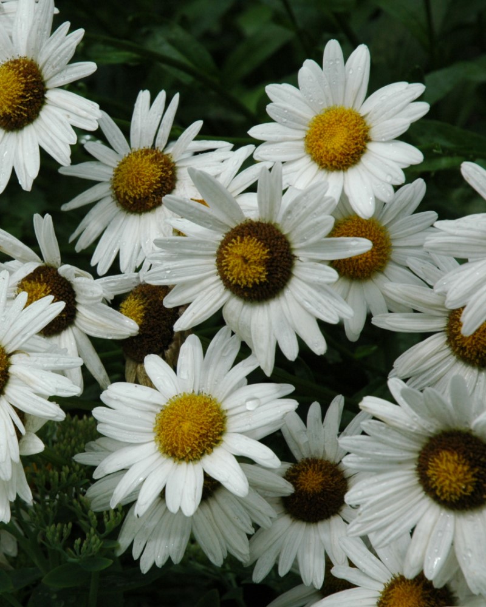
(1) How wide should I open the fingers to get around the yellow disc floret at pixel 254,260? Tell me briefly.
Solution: Maybe 2.5 cm.
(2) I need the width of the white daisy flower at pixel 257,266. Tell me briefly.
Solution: About 6.4 cm, judging by the image.
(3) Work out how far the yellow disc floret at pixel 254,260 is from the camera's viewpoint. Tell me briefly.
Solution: That's 40.4 cm.
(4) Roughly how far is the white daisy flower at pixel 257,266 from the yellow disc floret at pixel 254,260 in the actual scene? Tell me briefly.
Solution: It comes to 0.2 cm.
